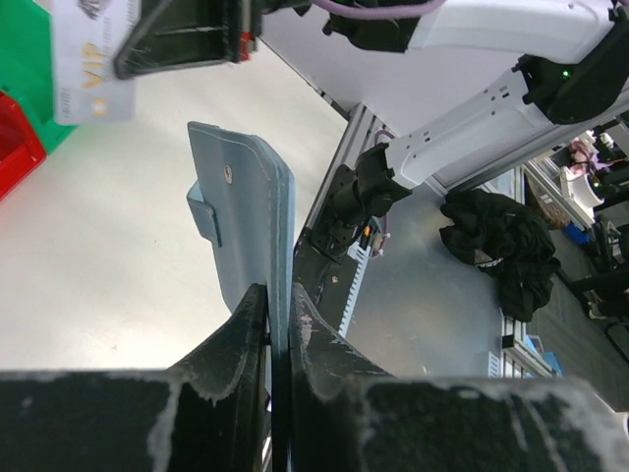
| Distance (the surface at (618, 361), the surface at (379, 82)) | 3.705 m. |
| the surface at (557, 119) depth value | 0.482 m. |
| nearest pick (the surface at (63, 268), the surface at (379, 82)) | The surface at (63, 268). |
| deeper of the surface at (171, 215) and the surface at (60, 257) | The surface at (171, 215). |
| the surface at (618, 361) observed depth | 3.511 m. |
